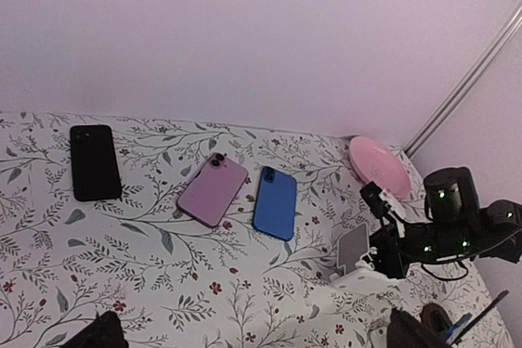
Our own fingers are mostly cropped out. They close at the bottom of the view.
1. Would a 10 centimetres advance of the TCP along its approach vector fall short of the phone located at x=95, y=170? Write 1 for yes and 0 for no.
1
2. From the wrist camera, does the phone located at x=95, y=170 show up left or right of the gripper?
left
